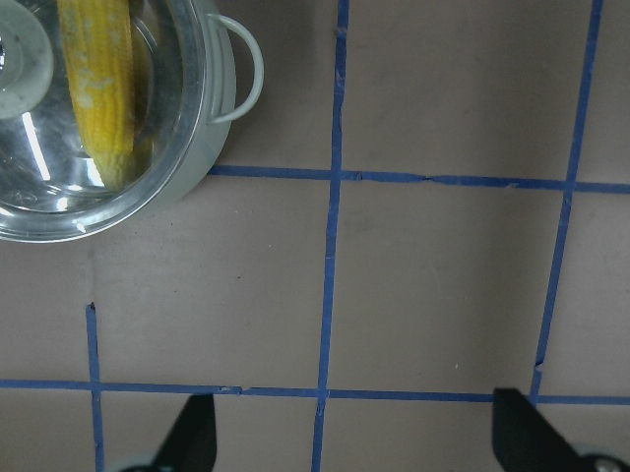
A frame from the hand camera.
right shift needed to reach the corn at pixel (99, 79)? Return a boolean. False
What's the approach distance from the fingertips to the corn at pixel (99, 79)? 19.6 cm.
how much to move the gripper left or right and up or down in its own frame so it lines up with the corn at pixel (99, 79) Left by 17.3 cm, then up by 15.3 cm.
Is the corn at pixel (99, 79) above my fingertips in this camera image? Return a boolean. True.
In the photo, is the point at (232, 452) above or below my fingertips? Below.
